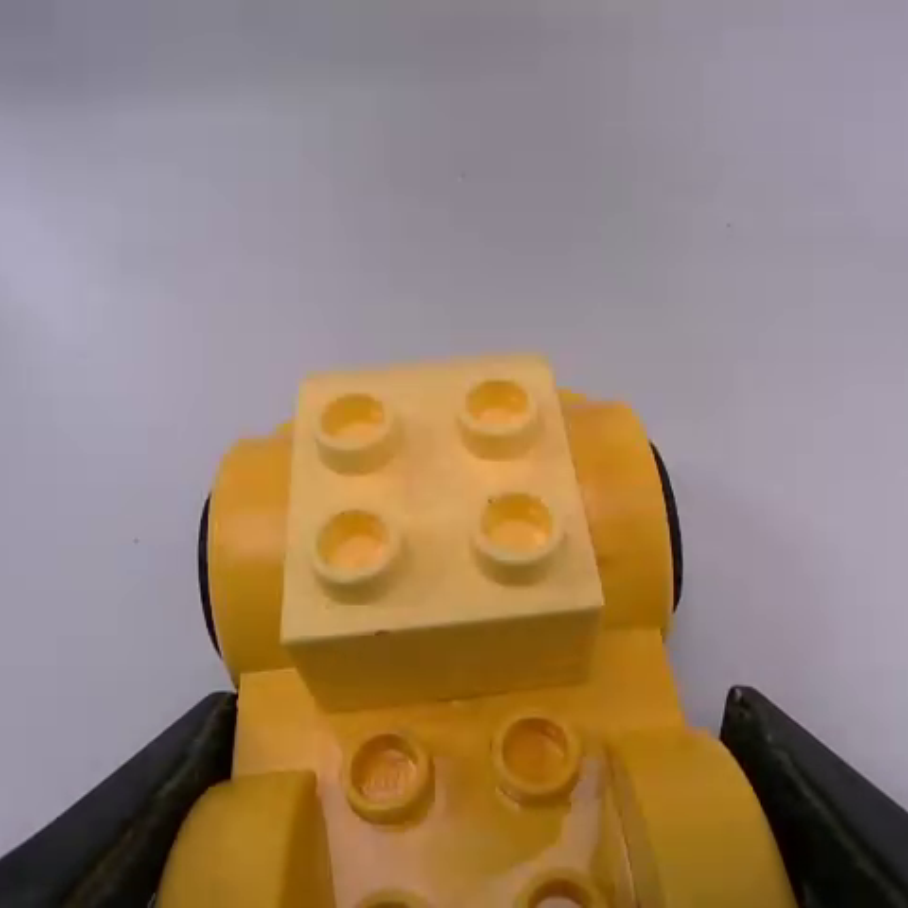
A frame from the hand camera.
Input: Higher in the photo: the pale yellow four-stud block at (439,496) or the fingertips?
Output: The pale yellow four-stud block at (439,496).
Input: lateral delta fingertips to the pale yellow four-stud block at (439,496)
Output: Left by 5 mm.
